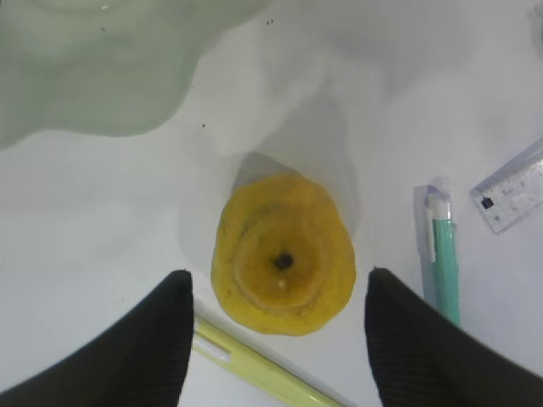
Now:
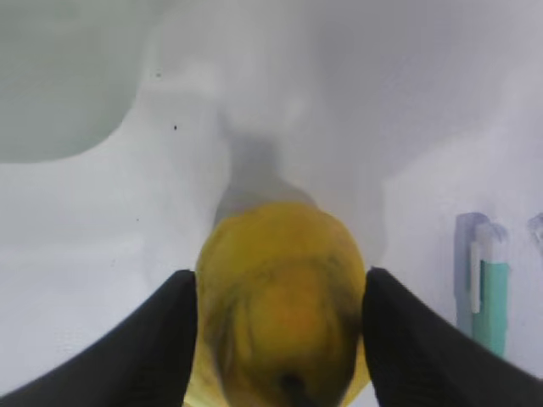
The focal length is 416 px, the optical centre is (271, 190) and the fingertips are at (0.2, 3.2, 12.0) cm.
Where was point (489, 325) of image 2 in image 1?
[443, 269]
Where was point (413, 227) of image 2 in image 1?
[382, 197]
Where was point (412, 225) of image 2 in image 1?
[381, 195]
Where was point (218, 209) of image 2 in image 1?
[233, 184]
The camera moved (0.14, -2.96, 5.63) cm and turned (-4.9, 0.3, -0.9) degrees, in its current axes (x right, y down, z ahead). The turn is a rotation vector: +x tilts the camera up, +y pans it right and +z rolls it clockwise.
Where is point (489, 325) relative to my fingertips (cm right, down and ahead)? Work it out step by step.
In image 1: (443, 269)
Lens distortion: small
Without the rotation = (443, 269) rotated by (4.9, -0.3, 0.9) degrees = (437, 235)
Disparity in y = 235 − 325 = -90 px
Pixels from centre = 235 − 190 = 45 px
Depth = (focal length × move down − pixels from centre × move ahead) / disparity = (416 × (-2.96) − 45 × 5.63) / (-90) = (-1231.36 − 253.35) / (-90) = -1484.71 / (-90) = 16.5 cm
Right of the camera = (x − centre x) × depth / focal length = (489 − 271) × 16.5 / 416 = 8.6 cm
Down from the camera = (y − centre y) × depth / focal length = (325 − 190) × 16.5 / 416 = 5.4 cm
Offset = (right, down, depth) − fingertips = (8.6, 5.4, 16.5) − (0.2, 3.2, 12.0) = (8.4, 2.2, 4.5) cm
Would the fingertips close on that exact spot? no
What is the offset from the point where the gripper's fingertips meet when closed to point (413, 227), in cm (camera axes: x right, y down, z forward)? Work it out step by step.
In image 1: (382, 197)
Lens distortion: small
Without the rotation = (382, 197) rotated by (4.9, -0.3, 0.9) degrees = (380, 163)
Disparity in y = 163 − 227 = -64 px
Pixels from centre = 163 − 190 = -27 px
Depth = (focal length × move down − pixels from centre × move ahead) / disparity = (416 × (-2.96) − (-27) × 5.63) / (-64) = (-1231.36 − (-152.01)) / (-64) = -1079.35 / (-64) = 16.9 cm
Right of the camera = (x − centre x) × depth / focal length = (413 − 271) × 16.9 / 416 = 5.8 cm
Down from the camera = (y − centre y) × depth / focal length = (227 − 190) × 16.9 / 416 = 1.5 cm
Offset = (right, down, depth) − fingertips = (5.8, 1.5, 16.9) − (0.2, 3.2, 12.0) = (5.6, -1.7, 4.9) cm
Would the fingertips close on that exact spot? no
